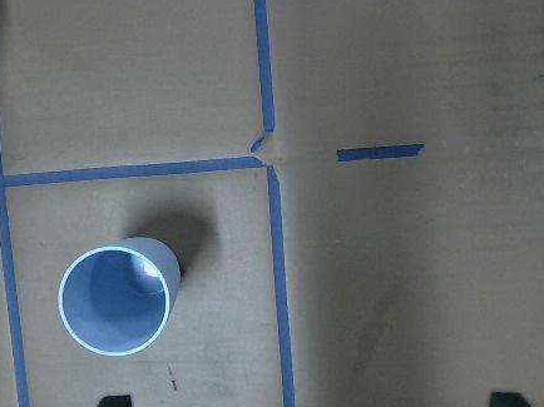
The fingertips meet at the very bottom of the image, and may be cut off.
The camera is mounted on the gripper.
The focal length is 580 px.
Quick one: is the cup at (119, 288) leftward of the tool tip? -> yes
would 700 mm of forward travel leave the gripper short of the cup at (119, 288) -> no
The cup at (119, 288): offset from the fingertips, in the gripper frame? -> 141 mm left, then 62 mm down, then 335 mm forward
